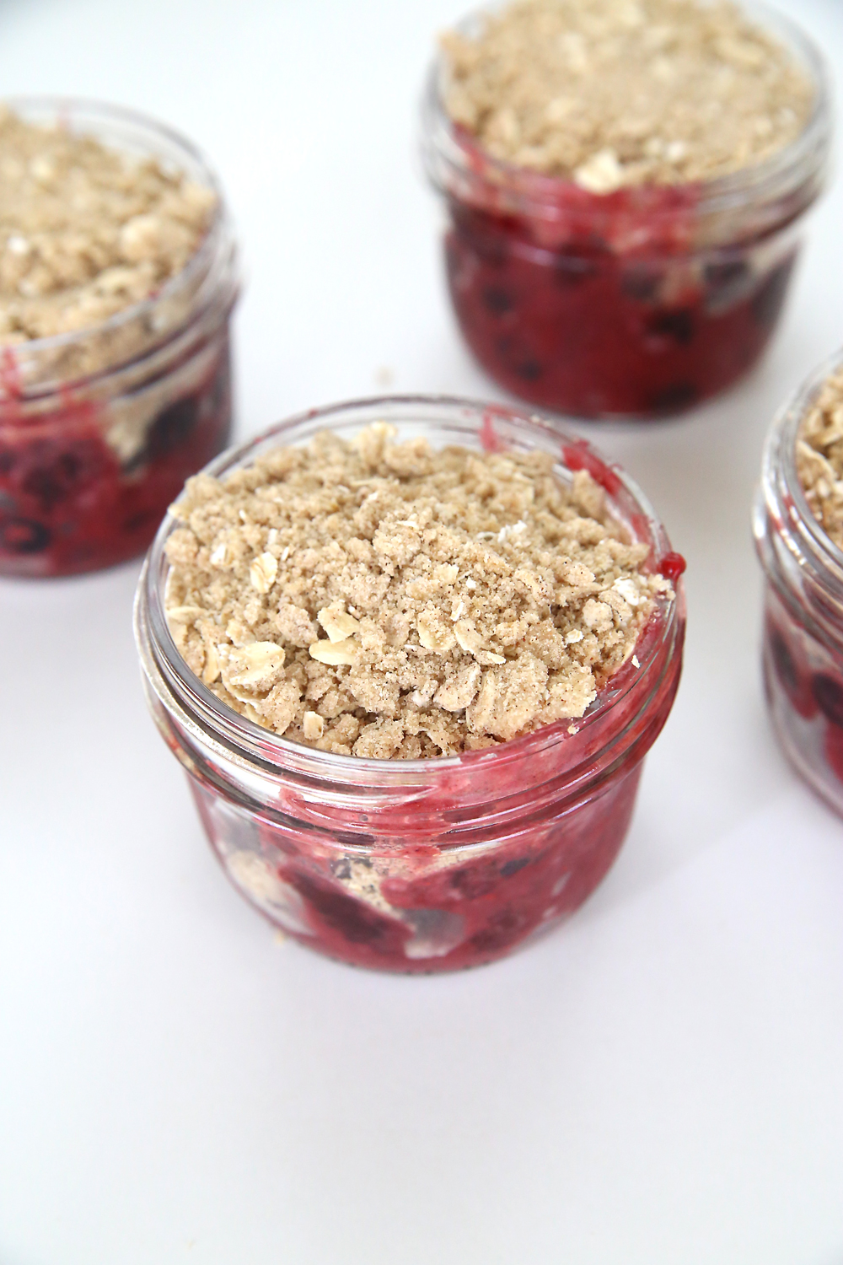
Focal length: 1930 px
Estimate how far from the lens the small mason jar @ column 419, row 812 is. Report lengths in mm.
264 millimetres.
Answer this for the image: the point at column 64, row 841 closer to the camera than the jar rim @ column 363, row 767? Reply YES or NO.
NO.
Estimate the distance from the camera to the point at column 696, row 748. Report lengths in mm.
337 millimetres.
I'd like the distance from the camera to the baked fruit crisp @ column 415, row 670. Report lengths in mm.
269 millimetres.
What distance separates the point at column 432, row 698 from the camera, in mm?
269 millimetres.
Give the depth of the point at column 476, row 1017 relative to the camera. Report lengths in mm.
304 millimetres.
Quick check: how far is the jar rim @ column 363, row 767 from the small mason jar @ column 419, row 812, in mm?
11 millimetres.
